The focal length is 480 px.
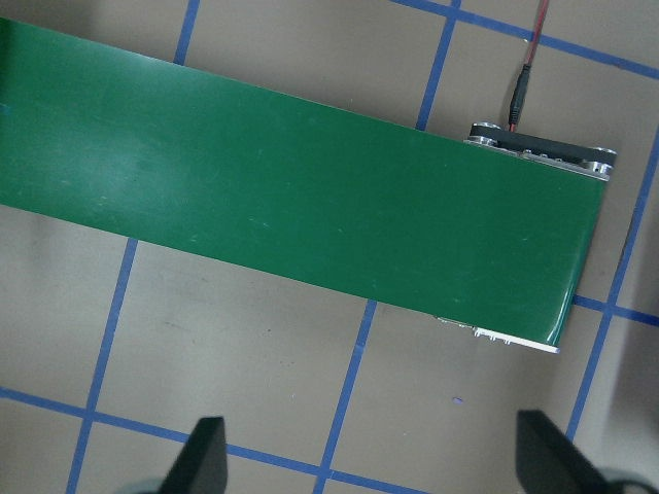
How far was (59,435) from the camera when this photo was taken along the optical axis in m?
0.48

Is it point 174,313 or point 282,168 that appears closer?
point 282,168

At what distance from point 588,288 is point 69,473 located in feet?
1.85

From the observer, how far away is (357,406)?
1.602 feet

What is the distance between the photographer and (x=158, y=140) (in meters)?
0.40

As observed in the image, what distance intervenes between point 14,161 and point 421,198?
0.34 metres

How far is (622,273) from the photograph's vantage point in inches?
19.20

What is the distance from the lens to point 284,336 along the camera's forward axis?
48.0 cm

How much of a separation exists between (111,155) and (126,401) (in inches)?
9.79

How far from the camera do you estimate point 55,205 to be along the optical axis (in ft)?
1.29

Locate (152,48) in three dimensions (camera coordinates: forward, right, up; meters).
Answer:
(0.454, -0.173, 0.189)

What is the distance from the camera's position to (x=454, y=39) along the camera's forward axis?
1.521 feet

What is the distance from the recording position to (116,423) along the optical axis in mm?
481

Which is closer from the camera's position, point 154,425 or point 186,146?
point 186,146

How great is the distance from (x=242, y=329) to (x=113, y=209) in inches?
6.61

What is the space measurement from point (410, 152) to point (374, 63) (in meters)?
0.12

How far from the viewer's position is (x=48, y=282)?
1.536 feet

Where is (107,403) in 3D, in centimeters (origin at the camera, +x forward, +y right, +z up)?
(48.0, -22.8, -15.9)

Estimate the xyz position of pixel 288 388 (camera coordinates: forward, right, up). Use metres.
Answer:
(0.485, -0.045, -0.145)

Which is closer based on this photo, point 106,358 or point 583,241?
point 583,241

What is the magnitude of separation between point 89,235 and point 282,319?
0.21 m
